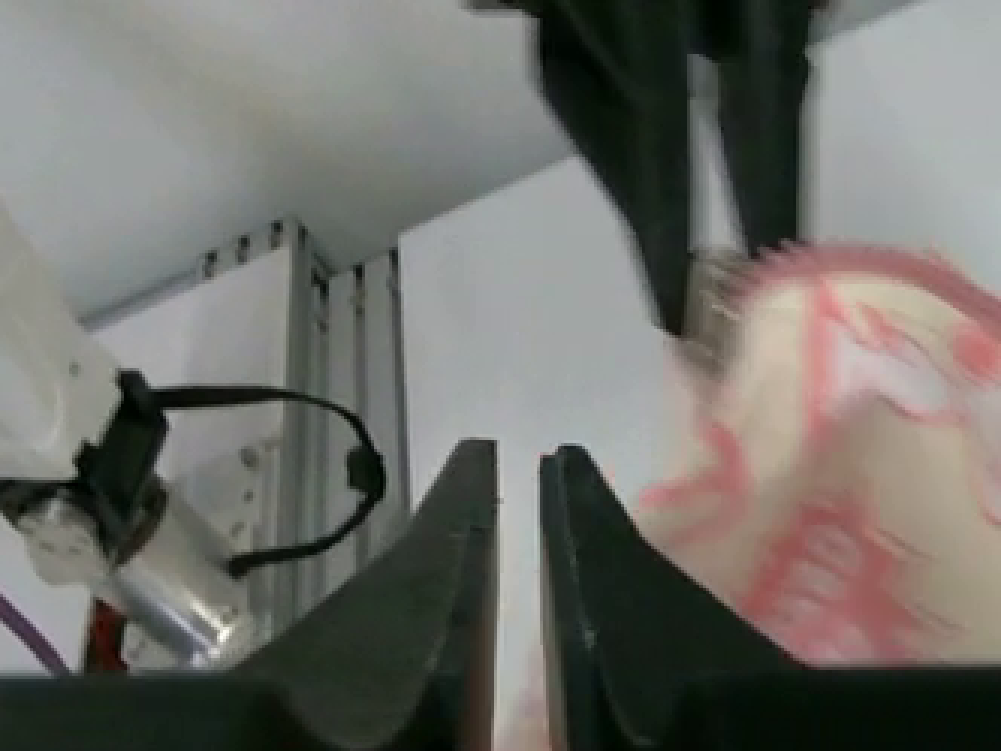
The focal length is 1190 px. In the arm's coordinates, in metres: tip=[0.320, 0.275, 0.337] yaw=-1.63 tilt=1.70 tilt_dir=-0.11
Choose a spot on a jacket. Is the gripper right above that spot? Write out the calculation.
Jacket: pixel (912, 465)
Where the gripper would land: below the image
Error right in the image: about 0.045 m
Error up in the image: about 0.018 m
Image right, in the arm's axes = (cos(yaw), sin(yaw)) = (cos(-1.63), sin(-1.63)) = (-0.059, -0.998)
Image up, in the arm's axes = (-sin(yaw), cos(yaw)) = (0.998, -0.059)
Move = error right * image right + error up * image up = 0.045 * (-0.059, -0.998) + 0.018 * (0.998, -0.059) = (0.015, -0.046) m
Goal = tip + move = (0.320, 0.275) + (0.015, -0.046) = (0.335, 0.229) m
Distance to move = sqrt(0.015^2 + (-0.046)^2) = 0.048 m
Lined up (within 0.02 m)? 0.048 >= 0.02, so no
